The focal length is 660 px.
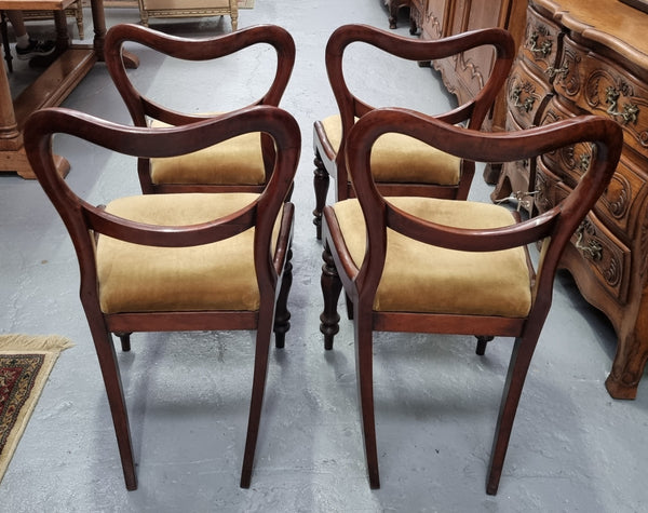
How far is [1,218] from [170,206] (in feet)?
4.77

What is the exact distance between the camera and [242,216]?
4.33 feet

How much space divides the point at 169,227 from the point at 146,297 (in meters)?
0.20

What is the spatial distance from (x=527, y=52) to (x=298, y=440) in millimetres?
1734

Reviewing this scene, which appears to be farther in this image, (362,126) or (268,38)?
(268,38)

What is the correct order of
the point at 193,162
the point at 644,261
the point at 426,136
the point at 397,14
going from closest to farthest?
the point at 426,136 < the point at 644,261 < the point at 193,162 < the point at 397,14

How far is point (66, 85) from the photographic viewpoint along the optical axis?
12.6 feet

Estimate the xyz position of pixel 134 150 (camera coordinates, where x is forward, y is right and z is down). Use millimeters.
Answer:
(1187, -342, -191)

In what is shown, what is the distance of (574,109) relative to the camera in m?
2.13

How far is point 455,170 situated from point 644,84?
593 mm

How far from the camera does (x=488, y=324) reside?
148 centimetres

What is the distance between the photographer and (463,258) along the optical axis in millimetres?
1486

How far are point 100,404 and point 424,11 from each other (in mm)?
3844

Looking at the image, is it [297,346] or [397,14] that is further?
[397,14]

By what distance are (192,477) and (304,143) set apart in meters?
2.17

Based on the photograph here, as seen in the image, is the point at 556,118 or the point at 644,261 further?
the point at 556,118

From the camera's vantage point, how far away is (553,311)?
228 centimetres

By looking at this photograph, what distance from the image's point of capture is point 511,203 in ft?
9.63

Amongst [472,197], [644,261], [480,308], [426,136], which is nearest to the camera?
[426,136]

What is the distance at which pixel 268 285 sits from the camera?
57.7 inches

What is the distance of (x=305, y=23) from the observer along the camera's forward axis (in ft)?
18.2

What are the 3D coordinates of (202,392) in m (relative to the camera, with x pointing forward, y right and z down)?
(1.88, -0.35, 0.39)

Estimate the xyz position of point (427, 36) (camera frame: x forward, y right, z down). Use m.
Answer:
(4.61, 0.72, -1.55)
